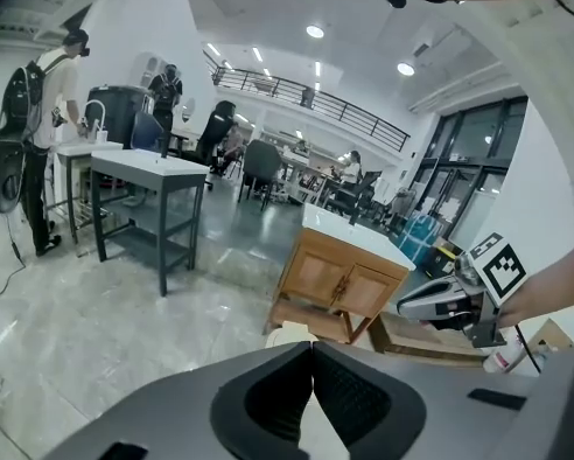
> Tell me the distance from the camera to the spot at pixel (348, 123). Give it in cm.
533
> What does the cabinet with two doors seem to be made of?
The cabinet seems to be made of wood, with a white top.
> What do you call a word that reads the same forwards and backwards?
A word that reads the same in both directions is called a palindrome.
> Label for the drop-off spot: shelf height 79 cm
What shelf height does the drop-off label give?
The label gives a shelf height of 79 cm.
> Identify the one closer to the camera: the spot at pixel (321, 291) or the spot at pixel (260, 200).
spot at pixel (321, 291)
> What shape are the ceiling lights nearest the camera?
Round
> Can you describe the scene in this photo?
This is a large, bright indoor workspace with a shiny floor, desks, chairs and an upper level behind a railing. A wooden cabinet with a pale top stands near the middle, and a person wearing a backpack stands on the left. Dark gripper fingers show at the bottom, and an arm on the right is next to a device with a black and white square marker.
